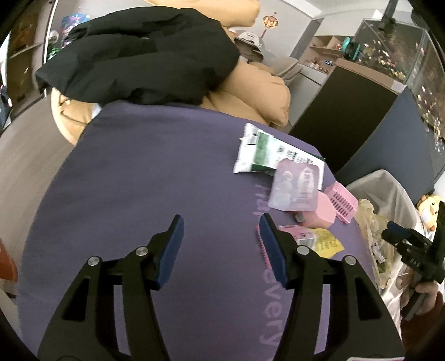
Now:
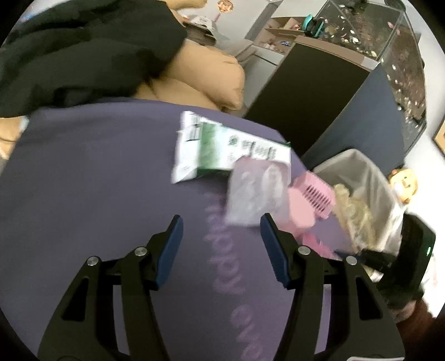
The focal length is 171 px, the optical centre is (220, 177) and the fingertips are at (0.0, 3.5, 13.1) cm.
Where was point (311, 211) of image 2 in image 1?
[334, 210]
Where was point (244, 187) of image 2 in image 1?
[284, 182]
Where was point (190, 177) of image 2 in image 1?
[246, 171]
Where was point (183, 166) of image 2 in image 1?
[242, 162]
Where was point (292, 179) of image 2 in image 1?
[323, 186]
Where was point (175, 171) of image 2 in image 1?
[236, 164]
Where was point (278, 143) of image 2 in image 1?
[315, 157]
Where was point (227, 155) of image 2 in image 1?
[275, 159]
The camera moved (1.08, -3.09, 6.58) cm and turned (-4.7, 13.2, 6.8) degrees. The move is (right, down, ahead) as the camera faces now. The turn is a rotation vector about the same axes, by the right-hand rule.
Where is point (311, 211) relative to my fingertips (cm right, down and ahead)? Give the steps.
Same point in image 1: (334, 210)
Lens distortion: significant, but it mostly cancels in the depth
Corrected for the turn = (334, 210) rotated by (4.7, -13.2, -6.8) degrees = (285, 183)
Disparity in y = 183 - 211 = -28 px
Pixels from centre = 183 - 177 = 6 px
Depth = (focal length * move down - pixels from centre * move ahead) / disparity = (171 * (-3.09) - 6 * 6.58) / (-28) = (-528.39 - 39.48) / (-28) = -567.87 / (-28) = 20.3 cm
Right of the camera: about 12.2 cm
Down from the camera: about 4.6 cm
From the fingertips = (right, down, depth) - fingertips = (12.2, 4.6, 20.3) - (0.0, 3.5, 13.1) = (12.2, 1.1, 7.2) cm
Would closing now pinch that exact spot? no
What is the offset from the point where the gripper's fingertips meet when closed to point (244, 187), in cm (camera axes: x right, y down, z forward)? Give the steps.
Same point in image 1: (284, 182)
Lens distortion: small
Corrected for the turn = (284, 182) rotated by (4.7, -13.2, -6.8) degrees = (241, 163)
Disparity in y = 163 - 187 = -24 px
Pixels from centre = 163 - 177 = -14 px
Depth = (focal length * move down - pixels from centre * move ahead) / disparity = (171 * (-3.09) - (-14) * 6.58) / (-24) = (-528.39 - (-92.12)) / (-24) = -436.27 / (-24) = 18.2 cm
Right of the camera = (x - centre x) * depth / focal length = (244 - 220) * 18.2 / 171 = 2.6 cm
Down from the camera = (y - centre y) * depth / focal length = (187 - 177) * 18.2 / 171 = 1.1 cm
From the fingertips = (right, down, depth) - fingertips = (2.6, 1.1, 18.2) - (0.0, 3.5, 13.1) = (2.6, -2.4, 5.1) cm
Would closing now pinch that exact spot? no
